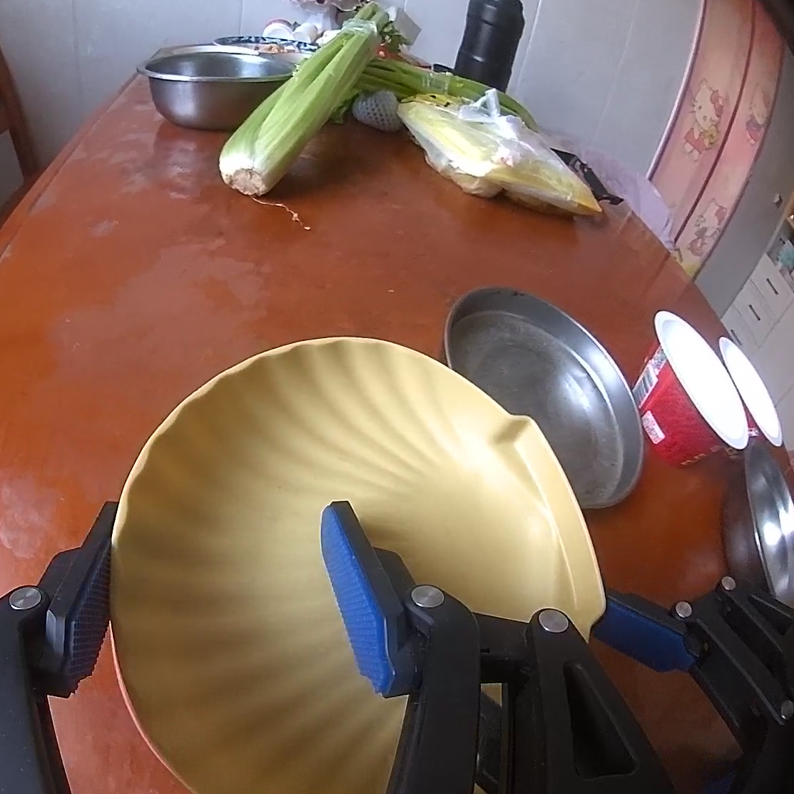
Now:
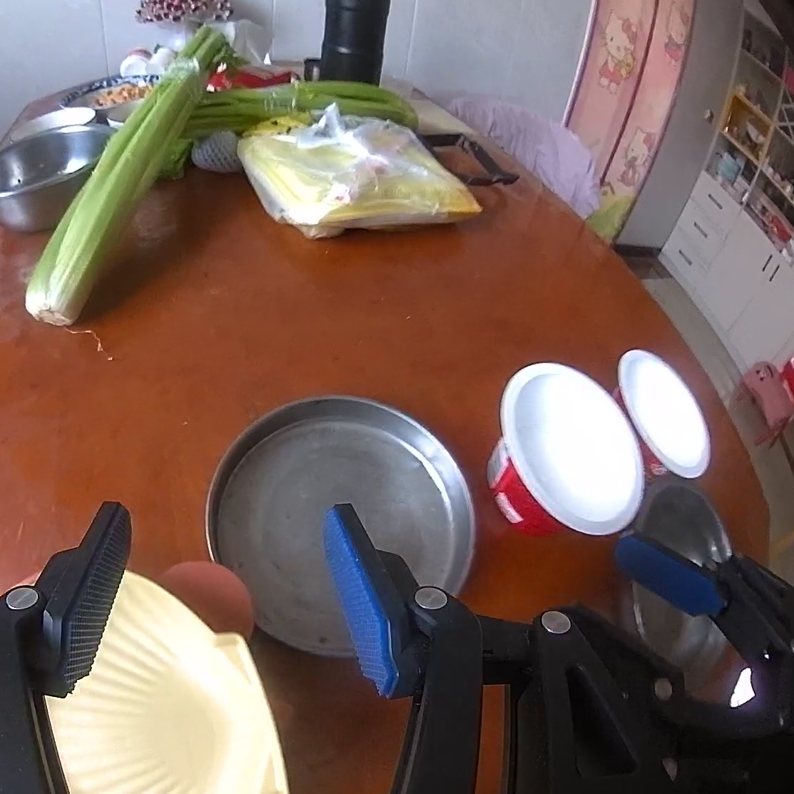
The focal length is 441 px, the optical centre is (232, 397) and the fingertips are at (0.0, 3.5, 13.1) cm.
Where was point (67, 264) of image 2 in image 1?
[274, 137]
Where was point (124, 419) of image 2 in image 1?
[326, 277]
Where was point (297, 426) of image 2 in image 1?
[494, 314]
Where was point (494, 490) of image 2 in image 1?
[639, 413]
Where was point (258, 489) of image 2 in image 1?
[468, 355]
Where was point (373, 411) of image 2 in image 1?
[556, 318]
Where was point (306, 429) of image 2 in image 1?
[500, 320]
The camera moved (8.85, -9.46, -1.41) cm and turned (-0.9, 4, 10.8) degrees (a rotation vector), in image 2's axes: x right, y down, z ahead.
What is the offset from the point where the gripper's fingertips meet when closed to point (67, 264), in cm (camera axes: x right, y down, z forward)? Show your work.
Match in image 1: (274, 137)
Lens distortion: too large to triangulate
Estimated depth ≈ 27.8 cm
Right of the camera ≈ -11.3 cm
Down from the camera ≈ -9.2 cm
From the fingertips = (right, down, depth) - fingertips = (-11.3, -9.2, 27.8) - (0.0, 3.5, 13.1) = (-11.3, -12.7, 14.7) cm
Is that point where the fingertips would close? no
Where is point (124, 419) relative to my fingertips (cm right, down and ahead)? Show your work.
Match in image 1: (326, 277)
Lens distortion: small
Without the rotation = (326, 277) rotated by (0.9, -4, -10.8) degrees = (270, 258)
Shift in y = 258 - 419 = -161 px
Pixels from centre = 258 - 397 = -139 px
Depth = (focal length × move down - pixels from centre × move ahead) / shift = (441 × (-9.46) - (-139) × (-1.41)) / (-161) = (-4171.86 - 195.99) / (-161) = -4367.85 / (-161) = 27.1 cm
Right of the camera ≈ -6.8 cm
Down from the camera ≈ 1.4 cm
From the fingertips = (right, down, depth) - fingertips = (-6.8, 1.4, 27.1) - (0.0, 3.5, 13.1) = (-6.8, -2.1, 14.0) cm
Is that point where the fingertips would close? no
